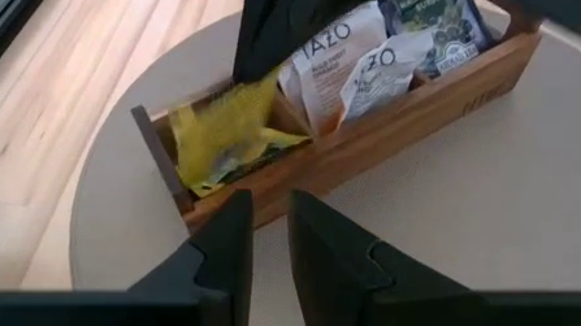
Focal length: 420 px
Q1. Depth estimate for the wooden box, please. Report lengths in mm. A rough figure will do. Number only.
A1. 237

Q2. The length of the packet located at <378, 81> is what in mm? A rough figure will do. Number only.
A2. 59

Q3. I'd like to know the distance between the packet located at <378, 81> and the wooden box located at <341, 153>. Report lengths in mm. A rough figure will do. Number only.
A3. 45

